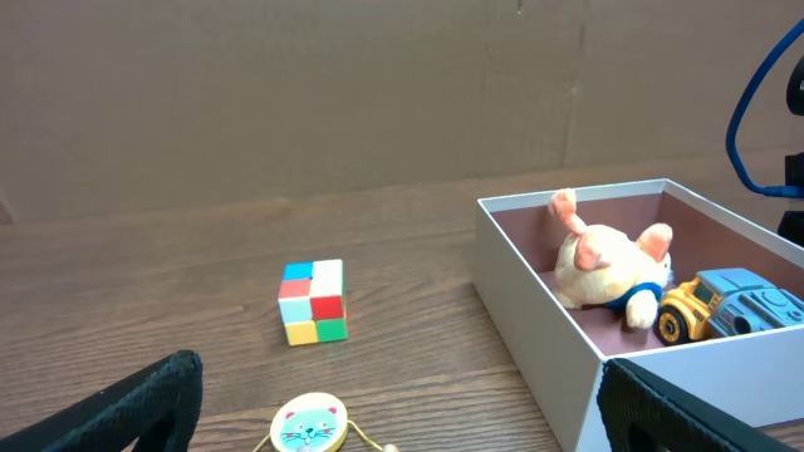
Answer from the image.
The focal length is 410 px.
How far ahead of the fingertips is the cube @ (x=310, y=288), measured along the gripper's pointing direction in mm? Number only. 198
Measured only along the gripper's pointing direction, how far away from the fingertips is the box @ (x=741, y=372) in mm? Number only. 94
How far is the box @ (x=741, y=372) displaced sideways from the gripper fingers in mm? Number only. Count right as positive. 187
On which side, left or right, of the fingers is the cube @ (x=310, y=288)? left
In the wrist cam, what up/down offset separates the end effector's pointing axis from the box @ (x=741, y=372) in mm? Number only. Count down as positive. 97
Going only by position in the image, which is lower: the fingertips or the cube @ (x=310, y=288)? the fingertips
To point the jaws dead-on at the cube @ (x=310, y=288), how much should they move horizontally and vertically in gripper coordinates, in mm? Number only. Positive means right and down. [-73, 113]
